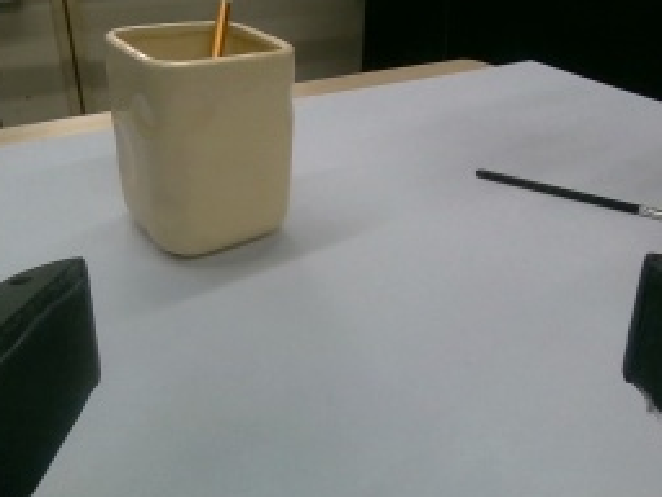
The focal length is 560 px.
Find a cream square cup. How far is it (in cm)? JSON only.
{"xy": [200, 104], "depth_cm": 26.4}
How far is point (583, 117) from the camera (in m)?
0.553
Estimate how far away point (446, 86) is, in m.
0.615
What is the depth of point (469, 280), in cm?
31.2
